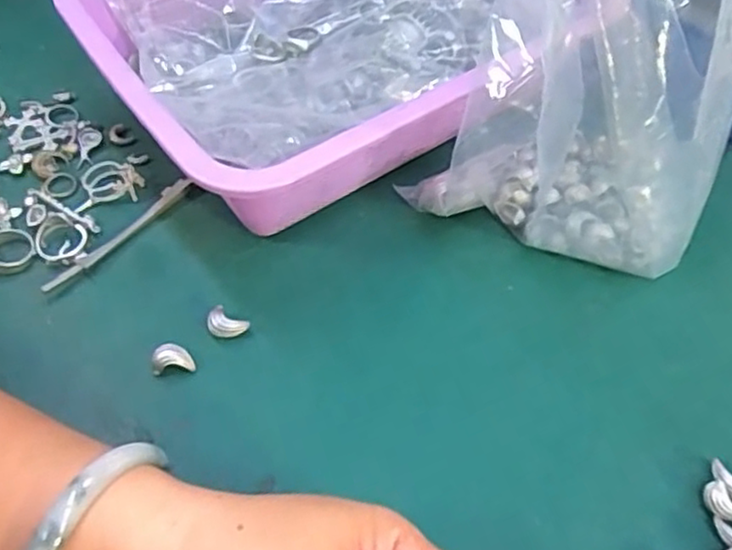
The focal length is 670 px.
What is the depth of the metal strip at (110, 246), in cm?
36.8
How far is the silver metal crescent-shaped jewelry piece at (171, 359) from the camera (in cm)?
31.8
